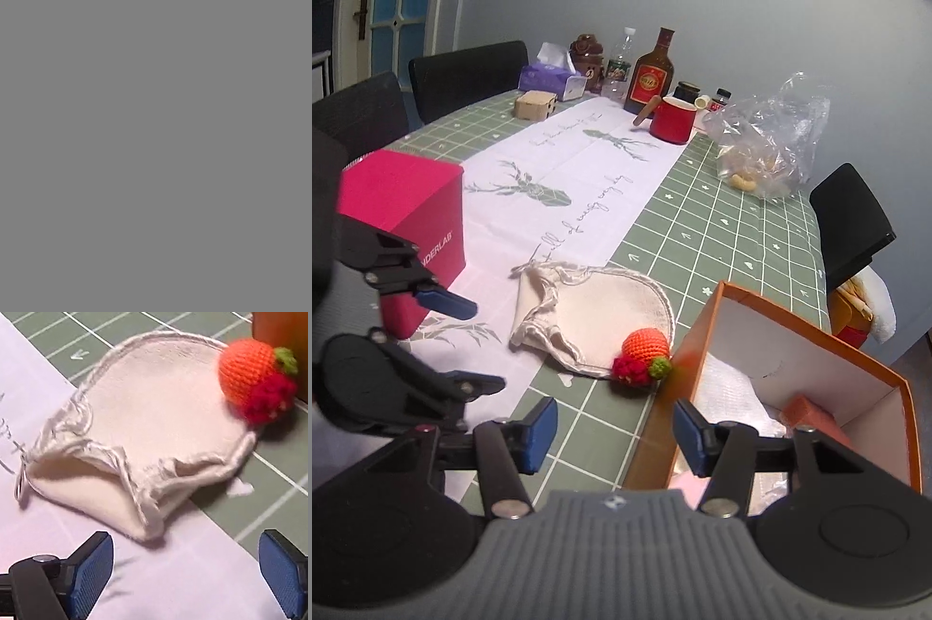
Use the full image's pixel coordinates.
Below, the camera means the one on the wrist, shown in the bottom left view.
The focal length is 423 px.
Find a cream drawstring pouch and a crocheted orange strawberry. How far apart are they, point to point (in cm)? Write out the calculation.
Cream drawstring pouch: pixel (150, 424), depth ~ 26.9 cm
Crocheted orange strawberry: pixel (256, 387), depth ~ 23.9 cm
Gap across the image ~ 6.6 cm
Depth gap = 26.9 - 23.9 = 3.0 cm
Distance = sqrt(gap across the image**2 + depth gap**2) = sqrt(6.6**2 + 3.0**2) = 7.2 cm
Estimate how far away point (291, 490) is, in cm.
22.7
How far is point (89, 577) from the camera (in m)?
0.113
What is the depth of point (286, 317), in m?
0.240
